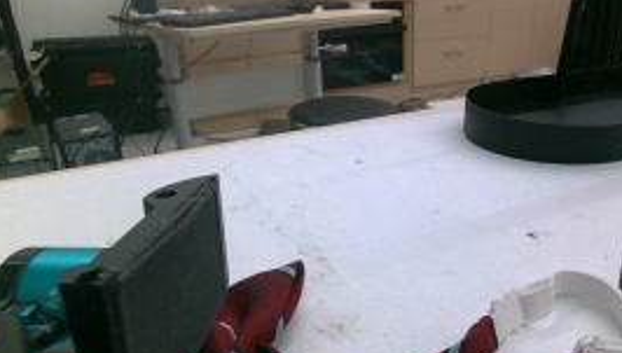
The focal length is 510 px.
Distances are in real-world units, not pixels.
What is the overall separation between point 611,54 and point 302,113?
913 millimetres

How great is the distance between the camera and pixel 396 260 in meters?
0.258

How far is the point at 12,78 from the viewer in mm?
2633

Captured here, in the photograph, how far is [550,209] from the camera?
11.68 inches

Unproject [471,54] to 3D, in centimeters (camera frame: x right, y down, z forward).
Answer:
(103.4, -78.5, 317.8)

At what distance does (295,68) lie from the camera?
2.074m

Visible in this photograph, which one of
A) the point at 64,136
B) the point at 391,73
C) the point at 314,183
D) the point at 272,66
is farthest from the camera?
the point at 391,73

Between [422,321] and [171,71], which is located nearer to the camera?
[422,321]

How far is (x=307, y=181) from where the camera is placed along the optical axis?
367 millimetres

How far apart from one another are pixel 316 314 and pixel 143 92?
8.506 feet

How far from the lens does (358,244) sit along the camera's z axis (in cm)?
27.8

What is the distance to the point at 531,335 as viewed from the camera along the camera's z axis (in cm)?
19.6

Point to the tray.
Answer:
(611, 115)

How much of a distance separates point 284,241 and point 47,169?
1.297 meters

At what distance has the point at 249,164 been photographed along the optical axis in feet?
1.330

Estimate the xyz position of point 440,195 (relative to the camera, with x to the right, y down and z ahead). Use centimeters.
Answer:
(8.6, 1.2, 32.8)

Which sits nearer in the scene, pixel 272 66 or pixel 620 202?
pixel 620 202

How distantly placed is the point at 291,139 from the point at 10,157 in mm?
1202
